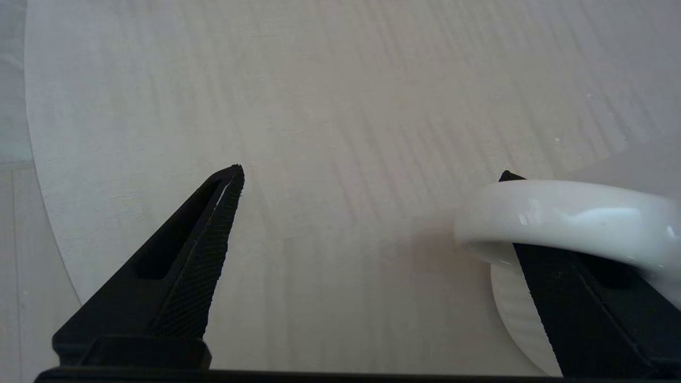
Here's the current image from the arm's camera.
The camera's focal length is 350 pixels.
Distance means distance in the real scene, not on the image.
the spot at pixel (504, 16) distance from the spot at pixel (222, 197) ... 186 millimeters
the spot at pixel (447, 239) range from camera ... 156 millimeters
camera-nearest of the spot at pixel (222, 197) and the spot at pixel (221, 90) ... the spot at pixel (222, 197)
